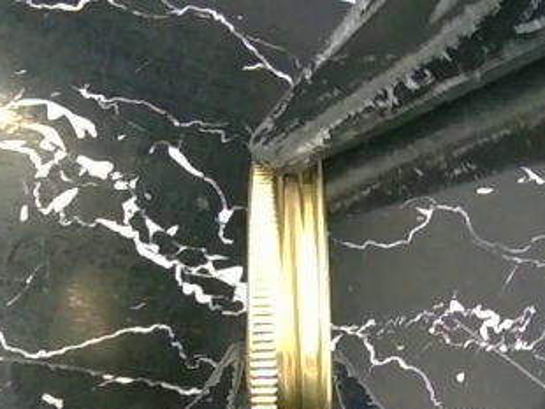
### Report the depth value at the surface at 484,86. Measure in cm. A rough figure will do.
10 cm

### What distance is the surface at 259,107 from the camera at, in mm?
336 mm

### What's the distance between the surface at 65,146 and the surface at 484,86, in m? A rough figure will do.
0.23 m

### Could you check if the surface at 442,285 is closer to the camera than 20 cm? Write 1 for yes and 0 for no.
0

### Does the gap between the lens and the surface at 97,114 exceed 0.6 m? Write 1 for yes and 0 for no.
0

